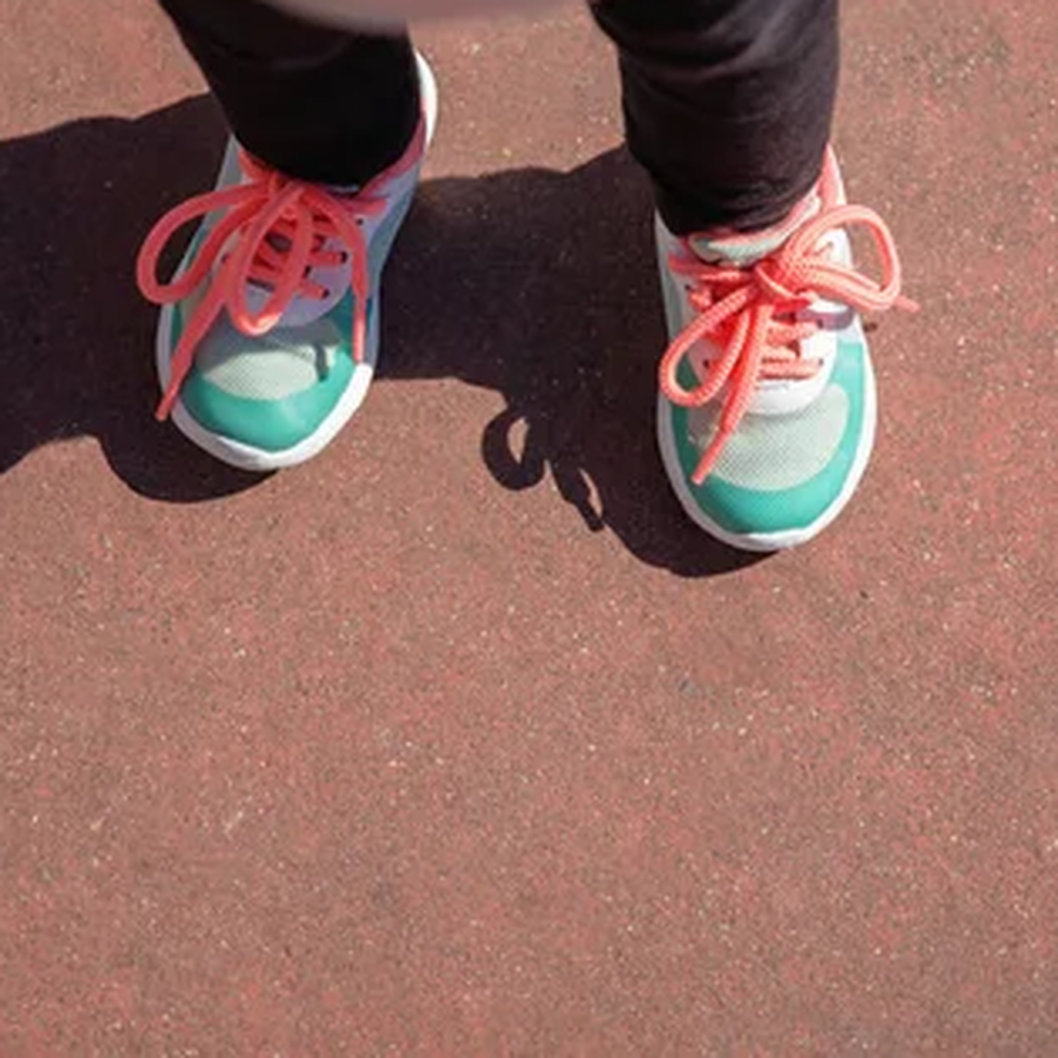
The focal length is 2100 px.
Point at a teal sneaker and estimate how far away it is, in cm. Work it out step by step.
Pixel: (277, 303)
Endpoints: (206, 448), (418, 62)
Span in the image = sqrt((418 - 206)^2 + (448 - 62)^2) = 440 px
Real span ≈ 14.5 cm
Depth = focal length * real span / span in the image = 2100 * 14.5 / 440 = 69.2 cm
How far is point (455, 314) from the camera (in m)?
0.727
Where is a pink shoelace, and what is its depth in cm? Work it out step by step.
Pixel: (770, 314)
Endpoints: (673, 401), (878, 216)
Span in the image = sqrt((878 - 673)^2 + (401 - 216)^2) = 276 px
Real span ≈ 8.7 cm
Depth = focal length * real span / span in the image = 2100 * 8.7 / 276 = 66.2 cm
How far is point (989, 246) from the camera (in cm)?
73.2
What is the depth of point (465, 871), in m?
0.681
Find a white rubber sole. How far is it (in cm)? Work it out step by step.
Pixel: (357, 377)
Endpoints: (226, 461), (438, 85)
Span in the image = sqrt((438 - 226)^2 + (461 - 85)^2) = 432 px
Real span ≈ 14.3 cm
Depth = focal length * real span / span in the image = 2100 * 14.3 / 432 = 69.5 cm
